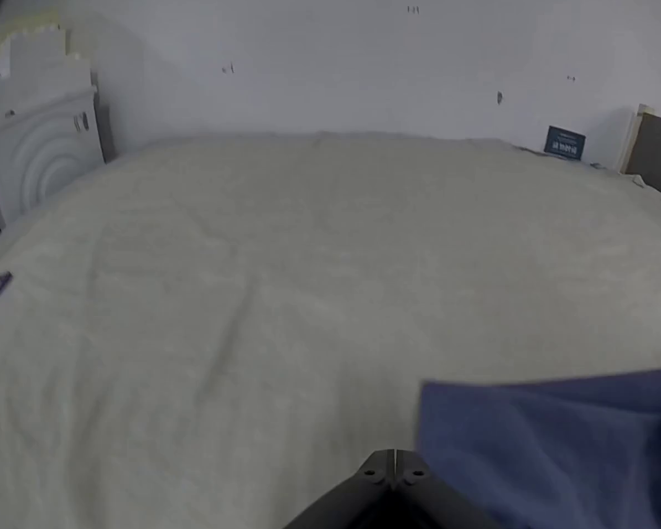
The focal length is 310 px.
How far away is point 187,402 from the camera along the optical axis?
0.592ft

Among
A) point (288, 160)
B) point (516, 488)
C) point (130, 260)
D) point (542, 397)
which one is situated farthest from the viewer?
point (288, 160)

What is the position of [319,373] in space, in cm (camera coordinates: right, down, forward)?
(-0.9, 7.0, 19.7)

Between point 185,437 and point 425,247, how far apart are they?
0.277 m

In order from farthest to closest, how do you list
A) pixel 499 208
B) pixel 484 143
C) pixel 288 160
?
pixel 484 143, pixel 288 160, pixel 499 208

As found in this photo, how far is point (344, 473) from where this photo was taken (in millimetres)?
140

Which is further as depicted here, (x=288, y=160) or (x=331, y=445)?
(x=288, y=160)

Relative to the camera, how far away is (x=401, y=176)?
52.2 centimetres

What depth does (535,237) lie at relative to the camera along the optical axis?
13.58 inches

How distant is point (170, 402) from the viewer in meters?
0.180

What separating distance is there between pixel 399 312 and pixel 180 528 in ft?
0.696

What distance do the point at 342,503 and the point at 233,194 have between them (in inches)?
18.38

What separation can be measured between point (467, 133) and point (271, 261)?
39.56 inches

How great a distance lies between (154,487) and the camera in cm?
13.1

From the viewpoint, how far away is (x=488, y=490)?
0.386 ft

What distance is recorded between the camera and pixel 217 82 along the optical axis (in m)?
1.043

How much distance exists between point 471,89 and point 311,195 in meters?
0.868

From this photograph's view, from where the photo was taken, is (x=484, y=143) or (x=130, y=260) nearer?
(x=130, y=260)

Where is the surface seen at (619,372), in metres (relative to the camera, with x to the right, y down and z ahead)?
(0.234, 0.081, 0.169)

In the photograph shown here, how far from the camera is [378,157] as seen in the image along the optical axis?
2.105 ft

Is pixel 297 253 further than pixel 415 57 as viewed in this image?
No

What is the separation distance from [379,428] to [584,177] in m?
0.881

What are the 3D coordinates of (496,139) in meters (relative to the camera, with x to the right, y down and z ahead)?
(0.578, -0.485, 0.995)
